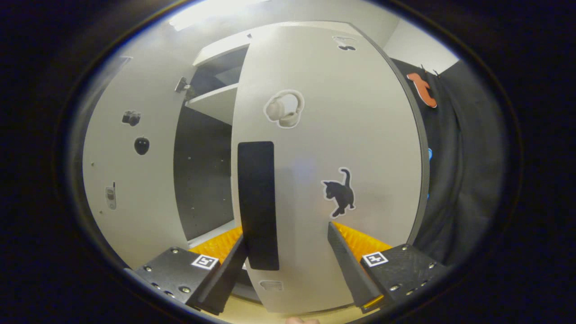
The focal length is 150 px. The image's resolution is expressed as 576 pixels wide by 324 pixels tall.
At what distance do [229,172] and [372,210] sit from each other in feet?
1.606

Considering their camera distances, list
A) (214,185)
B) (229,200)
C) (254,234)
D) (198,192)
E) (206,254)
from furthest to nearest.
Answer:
(229,200) → (214,185) → (198,192) → (254,234) → (206,254)

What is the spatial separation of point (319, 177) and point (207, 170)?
0.381 m

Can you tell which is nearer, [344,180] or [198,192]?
[344,180]

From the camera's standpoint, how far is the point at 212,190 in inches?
16.47

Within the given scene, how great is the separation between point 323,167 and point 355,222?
3.30 inches

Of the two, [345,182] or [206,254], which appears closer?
[206,254]

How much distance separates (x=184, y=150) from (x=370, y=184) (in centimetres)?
41.2

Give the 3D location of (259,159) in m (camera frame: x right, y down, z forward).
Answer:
(-0.023, -0.005, 0.117)

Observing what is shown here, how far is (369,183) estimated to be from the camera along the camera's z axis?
14.4cm

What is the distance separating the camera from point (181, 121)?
284 mm

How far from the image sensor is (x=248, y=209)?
0.115m

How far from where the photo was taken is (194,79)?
276 millimetres

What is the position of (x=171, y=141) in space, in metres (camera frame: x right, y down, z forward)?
(-0.273, -0.060, 0.248)

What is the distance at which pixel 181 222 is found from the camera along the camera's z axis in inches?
11.09

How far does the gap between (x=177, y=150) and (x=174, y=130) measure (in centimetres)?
6.0

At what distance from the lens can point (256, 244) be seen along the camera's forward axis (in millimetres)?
113

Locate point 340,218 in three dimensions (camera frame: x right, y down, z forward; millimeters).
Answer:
(60, 70, 144)

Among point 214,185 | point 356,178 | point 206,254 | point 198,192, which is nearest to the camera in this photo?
point 206,254

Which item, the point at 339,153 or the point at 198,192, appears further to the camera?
the point at 198,192

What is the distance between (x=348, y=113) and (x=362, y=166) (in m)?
0.073

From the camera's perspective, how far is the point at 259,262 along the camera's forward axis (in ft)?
0.367

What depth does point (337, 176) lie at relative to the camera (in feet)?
0.487
